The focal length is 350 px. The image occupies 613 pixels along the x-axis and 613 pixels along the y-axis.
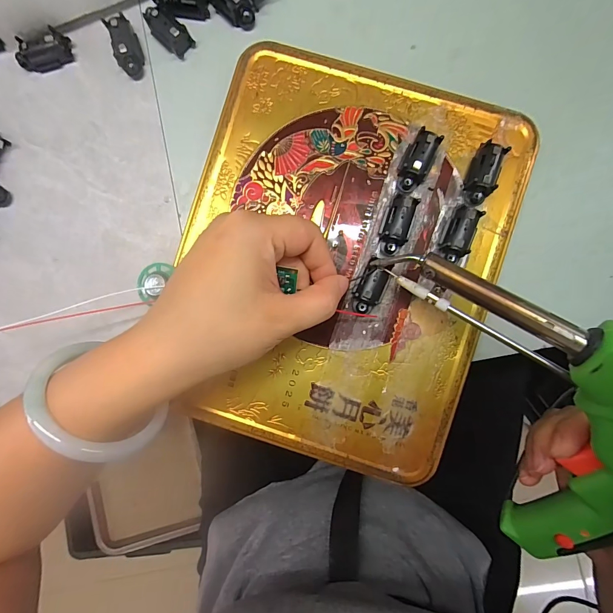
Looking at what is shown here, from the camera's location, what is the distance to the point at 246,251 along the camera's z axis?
153 millimetres

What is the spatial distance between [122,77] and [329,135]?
0.15 meters

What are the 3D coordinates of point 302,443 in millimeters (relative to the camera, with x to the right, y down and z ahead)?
(-2, 85, 214)

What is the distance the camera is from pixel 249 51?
219 mm

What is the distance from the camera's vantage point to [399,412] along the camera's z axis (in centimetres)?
21.2

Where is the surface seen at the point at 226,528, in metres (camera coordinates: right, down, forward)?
(-0.079, 0.221, 0.346)

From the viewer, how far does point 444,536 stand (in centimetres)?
32.8

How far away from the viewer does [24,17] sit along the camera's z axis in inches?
8.53

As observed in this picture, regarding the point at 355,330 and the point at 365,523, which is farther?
the point at 365,523

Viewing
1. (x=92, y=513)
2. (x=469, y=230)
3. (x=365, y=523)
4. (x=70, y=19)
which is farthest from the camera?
(x=92, y=513)

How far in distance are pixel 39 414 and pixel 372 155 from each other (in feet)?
0.73

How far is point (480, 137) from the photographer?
214 mm

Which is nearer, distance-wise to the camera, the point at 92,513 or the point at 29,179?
the point at 29,179

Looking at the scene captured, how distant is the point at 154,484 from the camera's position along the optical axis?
2.632ft

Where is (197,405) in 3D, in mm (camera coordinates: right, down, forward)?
(-68, 61, 216)

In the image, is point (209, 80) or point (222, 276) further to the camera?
point (209, 80)

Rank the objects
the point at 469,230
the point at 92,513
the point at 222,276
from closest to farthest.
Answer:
the point at 222,276, the point at 469,230, the point at 92,513

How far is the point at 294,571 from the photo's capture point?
29.4 centimetres

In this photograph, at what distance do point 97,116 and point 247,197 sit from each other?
0.400 ft

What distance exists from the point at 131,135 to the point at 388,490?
1.251 feet

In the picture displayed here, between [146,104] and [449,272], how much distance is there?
22.5 cm

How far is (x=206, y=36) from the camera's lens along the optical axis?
0.761 feet

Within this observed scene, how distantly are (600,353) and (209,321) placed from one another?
0.17 meters
